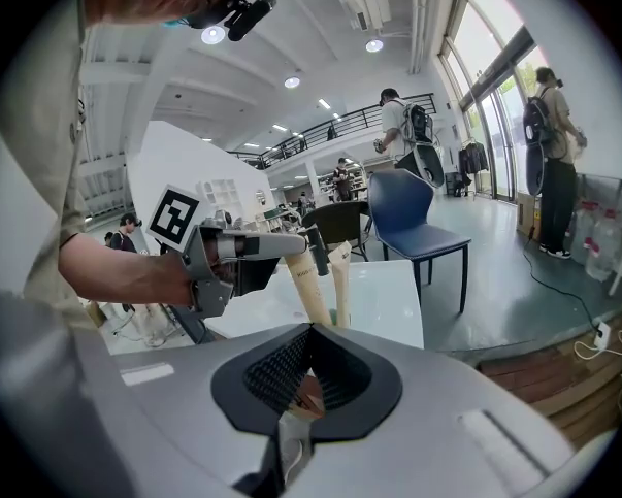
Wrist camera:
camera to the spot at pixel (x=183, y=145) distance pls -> 94.2 inches
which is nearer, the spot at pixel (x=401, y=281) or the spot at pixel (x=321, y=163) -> The spot at pixel (x=401, y=281)
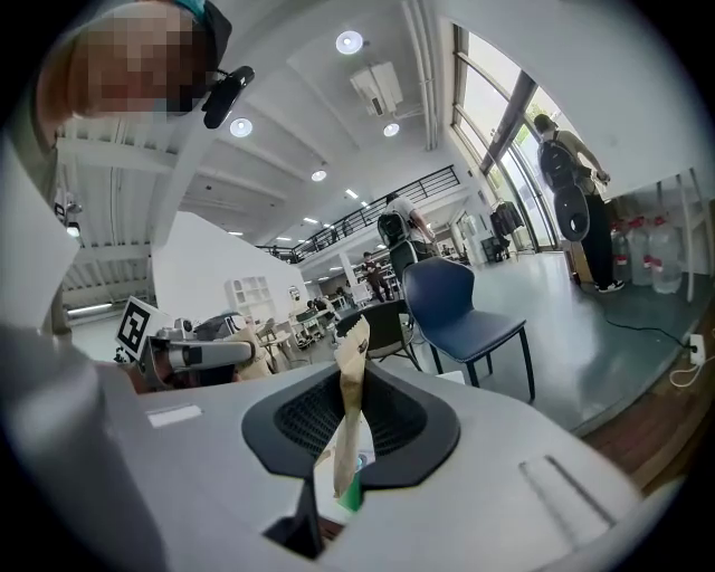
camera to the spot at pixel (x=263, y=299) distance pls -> 138.8 inches
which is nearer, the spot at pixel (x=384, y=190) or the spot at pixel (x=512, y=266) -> The spot at pixel (x=512, y=266)
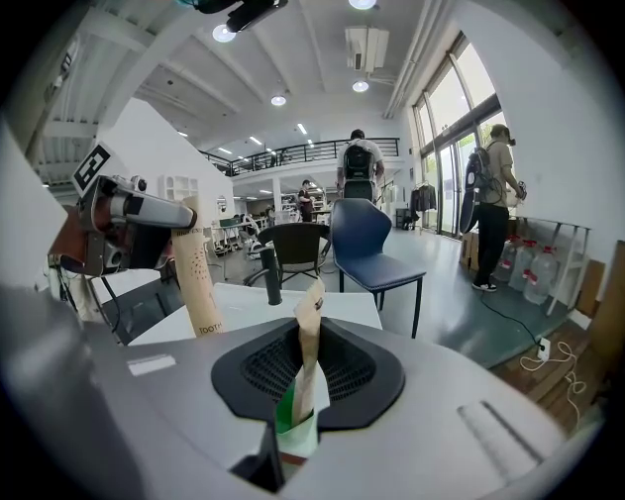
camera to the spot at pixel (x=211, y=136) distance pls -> 186.2 inches
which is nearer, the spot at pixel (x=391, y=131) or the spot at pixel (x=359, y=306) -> The spot at pixel (x=359, y=306)
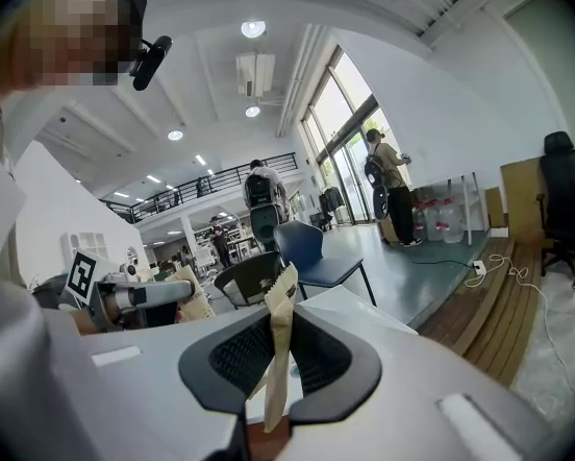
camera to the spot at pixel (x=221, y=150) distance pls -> 212.3 inches
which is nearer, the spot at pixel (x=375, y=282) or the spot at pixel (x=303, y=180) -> The spot at pixel (x=375, y=282)
